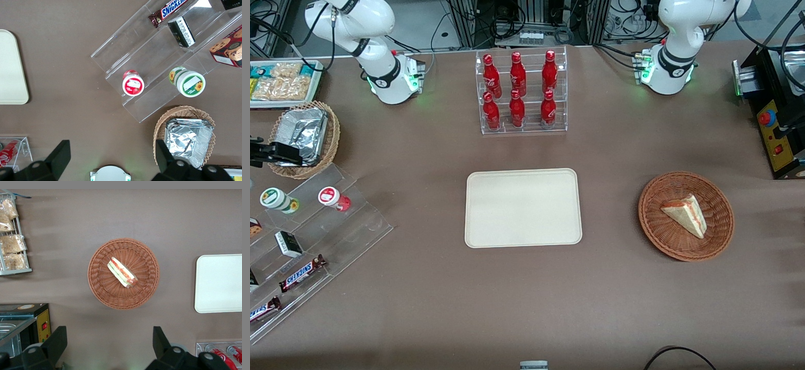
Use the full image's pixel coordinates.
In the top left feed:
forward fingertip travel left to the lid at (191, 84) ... 6.1in
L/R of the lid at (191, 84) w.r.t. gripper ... right
